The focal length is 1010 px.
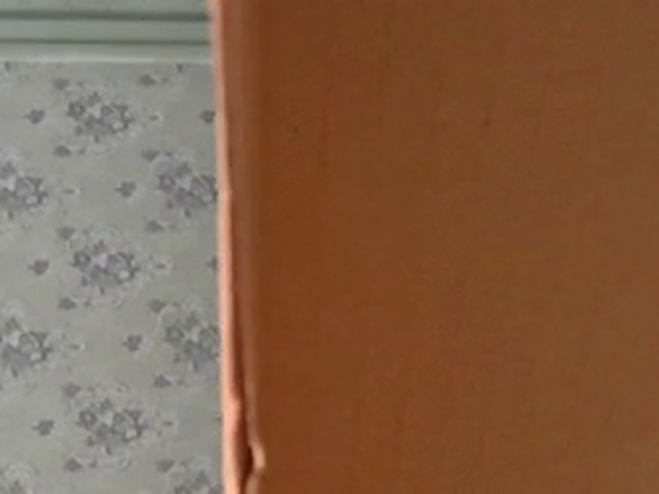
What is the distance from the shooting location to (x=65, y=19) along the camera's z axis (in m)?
0.745

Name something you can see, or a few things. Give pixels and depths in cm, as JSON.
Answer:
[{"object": "paper box", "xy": [621, 250], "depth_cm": 8.8}]

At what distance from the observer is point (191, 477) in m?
0.696

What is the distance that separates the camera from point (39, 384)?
2.260ft

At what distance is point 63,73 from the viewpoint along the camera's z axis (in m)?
0.755

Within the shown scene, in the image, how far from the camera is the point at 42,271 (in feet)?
2.335

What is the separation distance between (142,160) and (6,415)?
0.214 meters

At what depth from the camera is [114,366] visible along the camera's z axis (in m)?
0.705

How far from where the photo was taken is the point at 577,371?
0.308 ft

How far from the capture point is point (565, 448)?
0.323 feet

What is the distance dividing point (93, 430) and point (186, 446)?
6.6 cm

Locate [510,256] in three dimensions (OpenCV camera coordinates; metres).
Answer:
(0.015, 0.001, 0.086)

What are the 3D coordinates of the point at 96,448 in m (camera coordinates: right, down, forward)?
(-0.164, 0.142, 0.686)
